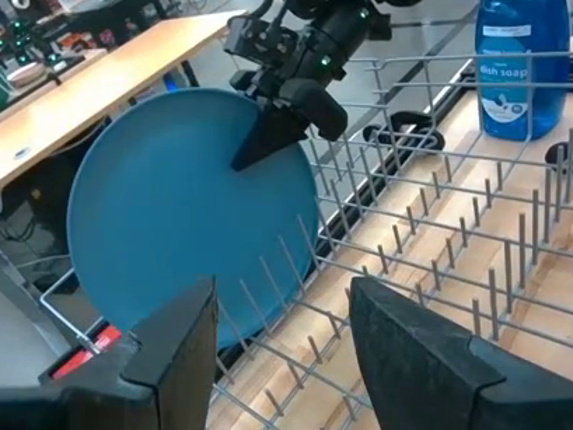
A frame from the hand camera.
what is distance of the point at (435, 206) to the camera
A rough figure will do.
Somewhere near 62 cm.

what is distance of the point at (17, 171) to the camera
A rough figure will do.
Somewhere near 152 cm.

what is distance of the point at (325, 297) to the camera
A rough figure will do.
Somewhere near 56 cm.

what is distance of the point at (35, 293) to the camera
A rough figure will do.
Somewhere near 216 cm.

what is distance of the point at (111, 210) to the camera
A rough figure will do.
Somewhere near 43 cm.

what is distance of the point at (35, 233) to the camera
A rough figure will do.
Somewhere near 208 cm.

